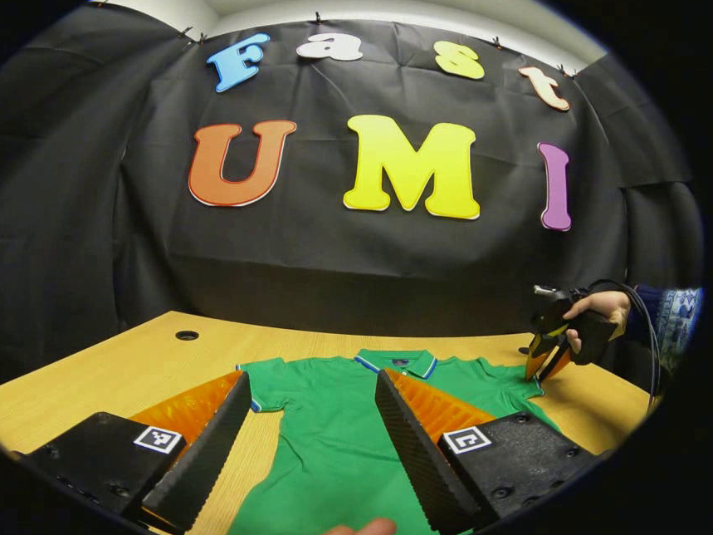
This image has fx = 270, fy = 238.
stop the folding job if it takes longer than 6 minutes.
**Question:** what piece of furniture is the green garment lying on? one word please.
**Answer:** table

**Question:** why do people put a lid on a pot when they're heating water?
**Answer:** a lid keeps the heat in so the water boils faster.

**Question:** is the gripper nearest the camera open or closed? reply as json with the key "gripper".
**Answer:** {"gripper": "open"}

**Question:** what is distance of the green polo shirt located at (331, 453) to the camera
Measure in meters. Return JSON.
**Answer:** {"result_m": 0.225}

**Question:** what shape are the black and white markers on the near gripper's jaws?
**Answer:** roughly square

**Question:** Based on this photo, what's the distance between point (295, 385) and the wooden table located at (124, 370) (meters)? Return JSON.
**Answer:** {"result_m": 0.295}

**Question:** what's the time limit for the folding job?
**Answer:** the folding job has a limit of 6 minutes.

